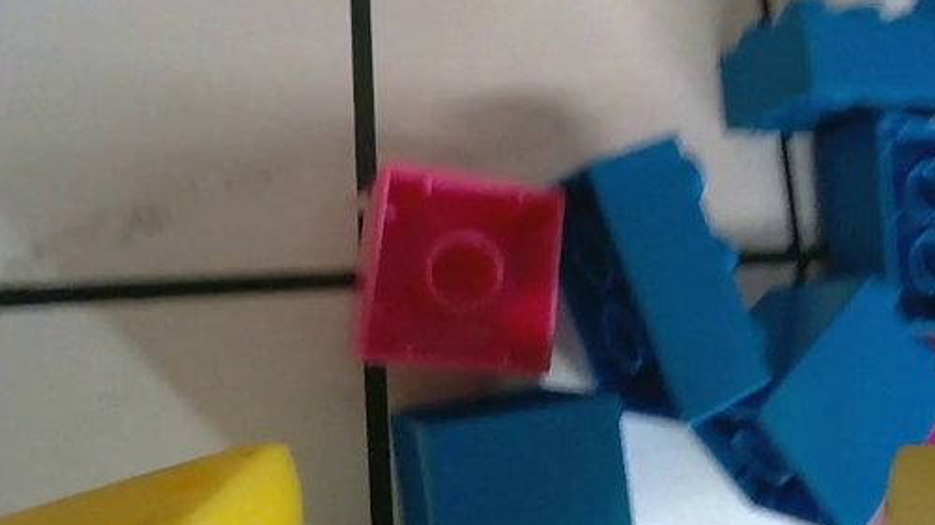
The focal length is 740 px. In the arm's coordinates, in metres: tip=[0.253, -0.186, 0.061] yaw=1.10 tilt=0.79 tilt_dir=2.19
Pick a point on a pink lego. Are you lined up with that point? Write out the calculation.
Pink lego: at (460, 249)
Where the gripper would land, going straight down: (532, 463)
Offset right in the image ≈ -0.010 m
Offset up in the image ≈ 0.034 m
Image right, in the arm's axes = (cos(yaw), sin(yaw)) = (cos(1.10), sin(1.10)) = (0.454, 0.891)
Image up, in the arm's axes = (-sin(yaw), cos(yaw)) = (-0.891, 0.454)
Move = offset right × image right + offset up × image up = -0.010 × (0.454, 0.891) + 0.034 × (-0.891, 0.454) = (-0.035, 0.007) m
New position = tip + move = (0.253, -0.186) + (-0.035, 0.007) = (0.218, -0.179) m
Length of the move = √((-0.035)² + 0.007²) = 0.036 m
Lined up (within 0.02 m)? 0.036 ≥ 0.02, so no
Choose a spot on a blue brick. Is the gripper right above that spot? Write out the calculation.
Blue brick: at (902, 178)
Where the gripper would land, going straight down: (532, 463)
Offset right in the image ≈ 0.091 m
Offset up in the image ≈ 0.057 m
Image right, in the arm's axes = (cos(yaw), sin(yaw)) = (cos(1.10), sin(1.10)) = (0.454, 0.891)
Image up, in the arm's axes = (-sin(yaw), cos(yaw)) = (-0.891, 0.454)
Move = offset right × image right + offset up × image up = 0.091 × (0.454, 0.891) + 0.057 × (-0.891, 0.454) = (-0.009, 0.107) m
New position = tip + move = (0.253, -0.186) + (-0.009, 0.107) = (0.244, -0.079) m
Length of the move = √((-0.009)² + 0.107²) = 0.107 m
Lined up (within 0.02 m)? 0.107 ≥ 0.02, so no
